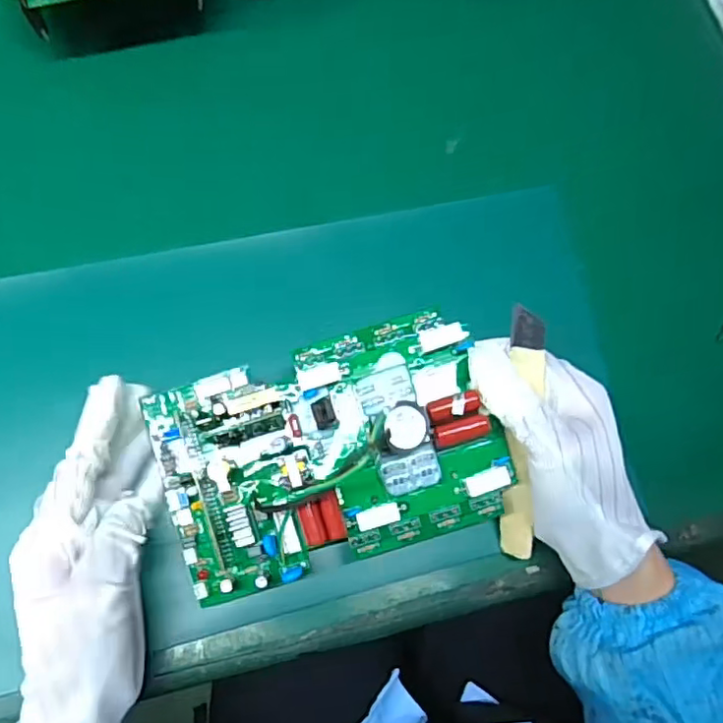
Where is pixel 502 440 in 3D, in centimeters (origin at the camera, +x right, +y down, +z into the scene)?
(7.4, 4.4, 33.0)

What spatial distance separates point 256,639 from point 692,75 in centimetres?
48.8

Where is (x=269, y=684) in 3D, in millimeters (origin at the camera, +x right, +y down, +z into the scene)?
(-76, 267, 471)

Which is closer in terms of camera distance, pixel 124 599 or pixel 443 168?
pixel 124 599

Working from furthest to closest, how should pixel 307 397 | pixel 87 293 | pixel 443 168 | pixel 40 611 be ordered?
1. pixel 443 168
2. pixel 87 293
3. pixel 307 397
4. pixel 40 611

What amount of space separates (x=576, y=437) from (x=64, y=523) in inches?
9.56

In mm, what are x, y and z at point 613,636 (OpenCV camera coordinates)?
(131, 144, 310)

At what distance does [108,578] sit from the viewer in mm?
258

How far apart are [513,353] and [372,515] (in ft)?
0.368

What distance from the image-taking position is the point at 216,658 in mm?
312

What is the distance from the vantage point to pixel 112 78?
458 mm

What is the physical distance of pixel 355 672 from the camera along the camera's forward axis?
18.99 inches

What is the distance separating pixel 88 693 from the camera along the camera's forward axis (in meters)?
0.245

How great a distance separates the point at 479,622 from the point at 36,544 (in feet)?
1.075

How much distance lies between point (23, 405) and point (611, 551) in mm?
345

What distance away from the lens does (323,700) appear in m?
0.472

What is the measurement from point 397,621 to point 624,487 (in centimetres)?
14.3

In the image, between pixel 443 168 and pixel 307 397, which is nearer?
pixel 307 397

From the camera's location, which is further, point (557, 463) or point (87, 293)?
point (87, 293)

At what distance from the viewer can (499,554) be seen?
1.156ft

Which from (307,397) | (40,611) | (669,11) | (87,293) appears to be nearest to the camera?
(40,611)

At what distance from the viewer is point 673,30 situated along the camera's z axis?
0.499m

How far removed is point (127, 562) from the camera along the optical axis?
270 millimetres
